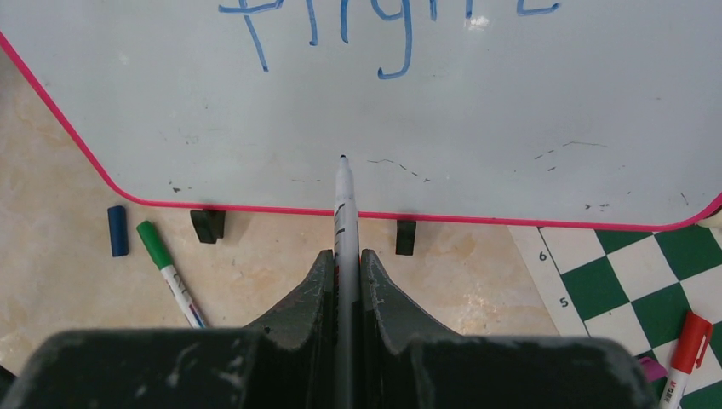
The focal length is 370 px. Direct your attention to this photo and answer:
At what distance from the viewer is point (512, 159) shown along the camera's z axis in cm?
21.6

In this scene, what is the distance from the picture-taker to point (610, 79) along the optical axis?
0.176m

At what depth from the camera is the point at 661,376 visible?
10.04 inches

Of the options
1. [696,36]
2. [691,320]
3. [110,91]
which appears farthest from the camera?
[691,320]

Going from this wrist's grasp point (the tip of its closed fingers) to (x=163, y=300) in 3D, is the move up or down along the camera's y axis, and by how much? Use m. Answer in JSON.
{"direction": "down", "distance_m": 0.056}

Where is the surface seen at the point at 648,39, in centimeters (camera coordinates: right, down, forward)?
(12.7, -7.4, 16.1)

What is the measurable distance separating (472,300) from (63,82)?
30.8 cm

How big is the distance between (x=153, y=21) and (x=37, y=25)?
0.225ft

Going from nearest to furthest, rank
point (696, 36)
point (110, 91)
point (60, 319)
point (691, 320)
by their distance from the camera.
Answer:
point (696, 36)
point (110, 91)
point (691, 320)
point (60, 319)

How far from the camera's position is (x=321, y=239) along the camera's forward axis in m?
0.293

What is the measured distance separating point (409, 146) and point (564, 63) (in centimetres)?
8.8

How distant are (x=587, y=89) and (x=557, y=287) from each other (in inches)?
6.07

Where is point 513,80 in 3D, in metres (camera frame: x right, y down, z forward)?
(0.076, -0.063, 0.182)

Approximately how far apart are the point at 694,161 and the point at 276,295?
0.285m

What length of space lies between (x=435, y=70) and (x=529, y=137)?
0.067 meters

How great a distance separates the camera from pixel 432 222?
0.937 ft

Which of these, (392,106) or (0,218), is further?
(0,218)

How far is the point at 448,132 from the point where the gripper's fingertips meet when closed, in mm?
102

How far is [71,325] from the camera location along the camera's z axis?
0.307 metres

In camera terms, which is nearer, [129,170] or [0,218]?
[129,170]

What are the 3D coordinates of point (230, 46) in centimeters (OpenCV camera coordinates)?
(-6.8, -8.3, 19.0)

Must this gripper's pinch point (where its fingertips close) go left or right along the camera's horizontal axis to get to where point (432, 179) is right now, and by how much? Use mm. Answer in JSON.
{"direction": "right", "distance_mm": 49}

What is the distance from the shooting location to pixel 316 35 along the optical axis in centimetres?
17.9

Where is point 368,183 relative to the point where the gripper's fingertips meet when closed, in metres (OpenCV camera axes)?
(0.009, -0.036, 0.096)

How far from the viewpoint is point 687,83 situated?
172 mm

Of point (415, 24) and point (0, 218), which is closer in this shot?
point (415, 24)

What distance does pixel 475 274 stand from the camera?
28.0 cm
